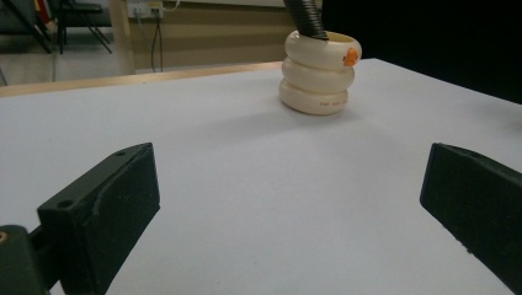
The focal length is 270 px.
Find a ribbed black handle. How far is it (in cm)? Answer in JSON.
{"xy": [310, 15], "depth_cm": 31.5}
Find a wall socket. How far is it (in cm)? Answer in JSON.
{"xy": [140, 11], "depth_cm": 135.2}
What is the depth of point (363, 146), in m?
0.322
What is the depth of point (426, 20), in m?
1.158
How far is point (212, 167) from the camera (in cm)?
25.9
